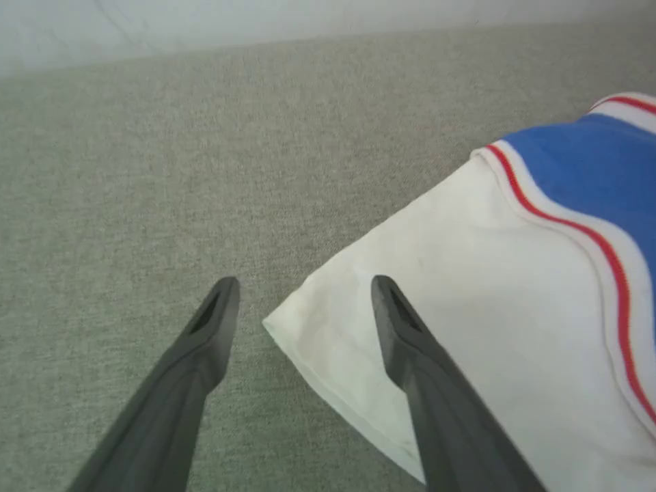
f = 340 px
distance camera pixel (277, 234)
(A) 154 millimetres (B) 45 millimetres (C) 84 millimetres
A
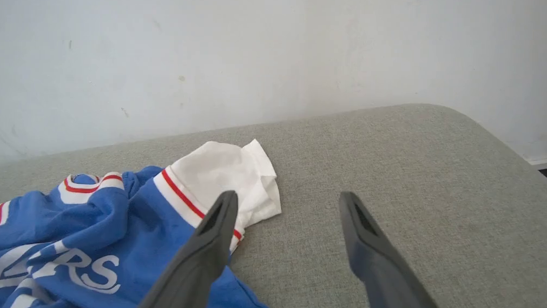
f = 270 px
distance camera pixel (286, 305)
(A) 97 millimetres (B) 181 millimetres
B
